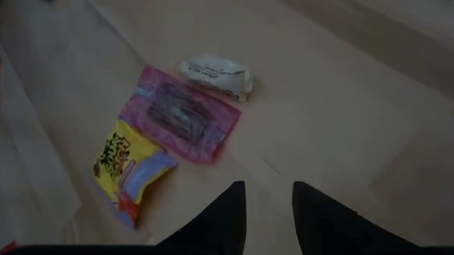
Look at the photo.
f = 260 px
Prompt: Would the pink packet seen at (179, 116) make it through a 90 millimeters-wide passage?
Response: yes

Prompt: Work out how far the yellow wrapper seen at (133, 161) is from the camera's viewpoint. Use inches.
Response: 8.1

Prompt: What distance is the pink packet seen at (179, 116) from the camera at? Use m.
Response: 0.216

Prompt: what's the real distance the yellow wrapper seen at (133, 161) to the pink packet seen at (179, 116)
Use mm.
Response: 51

